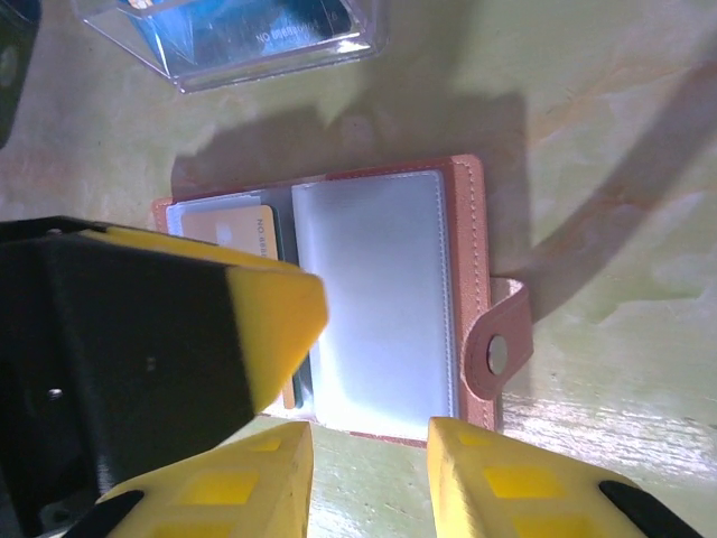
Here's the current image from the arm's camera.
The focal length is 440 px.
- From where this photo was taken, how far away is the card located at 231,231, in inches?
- 7.1 inches
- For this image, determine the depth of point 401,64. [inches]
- 5.9 inches
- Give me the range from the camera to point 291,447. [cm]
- 7.7 centimeters
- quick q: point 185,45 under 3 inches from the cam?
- no
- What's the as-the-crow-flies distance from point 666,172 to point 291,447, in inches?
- 4.7 inches
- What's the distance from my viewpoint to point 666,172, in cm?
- 11.9 centimeters
